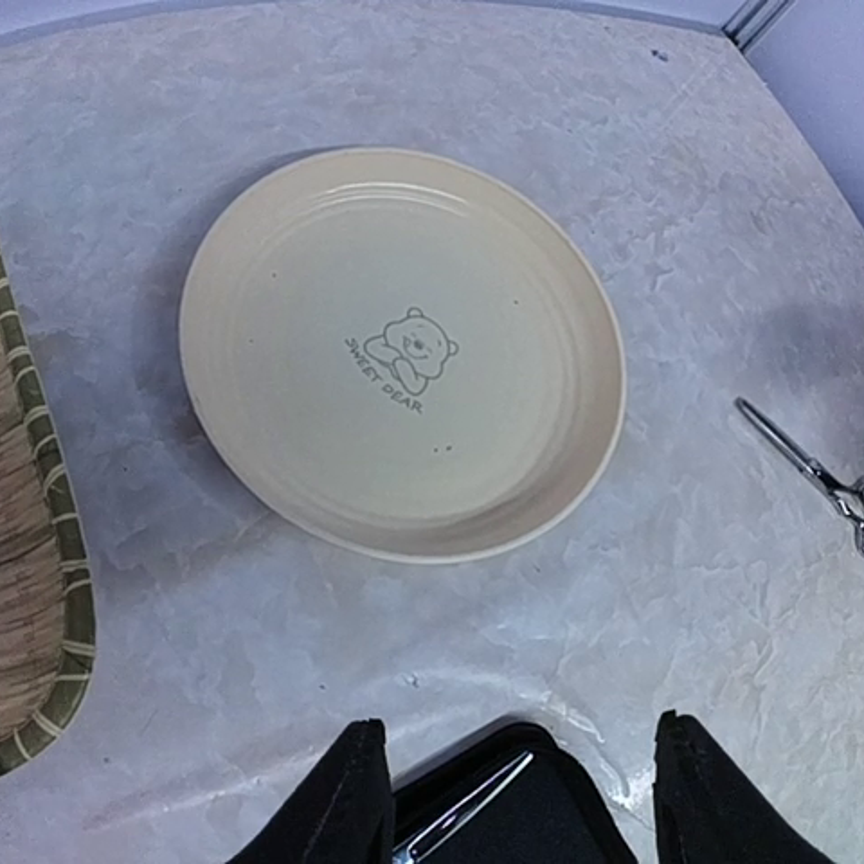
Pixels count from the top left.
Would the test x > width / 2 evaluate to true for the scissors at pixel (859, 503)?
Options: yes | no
yes
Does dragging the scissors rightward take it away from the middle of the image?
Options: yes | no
yes
